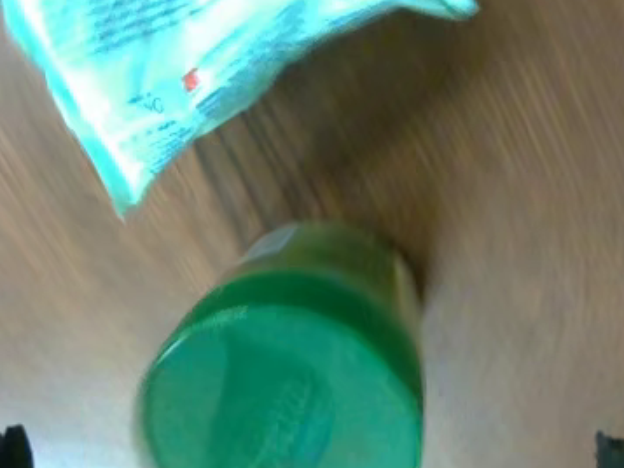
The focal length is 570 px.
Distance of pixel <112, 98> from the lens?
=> About 15.5 cm.
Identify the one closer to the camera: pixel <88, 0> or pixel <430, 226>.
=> Pixel <88, 0>.
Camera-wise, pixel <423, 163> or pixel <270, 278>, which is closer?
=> Pixel <270, 278>.
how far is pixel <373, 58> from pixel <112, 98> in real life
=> About 8.2 cm.
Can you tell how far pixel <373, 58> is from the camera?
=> About 18.5 cm.
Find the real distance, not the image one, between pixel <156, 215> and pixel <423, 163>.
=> About 9.8 cm.
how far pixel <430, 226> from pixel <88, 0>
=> About 12.4 cm.
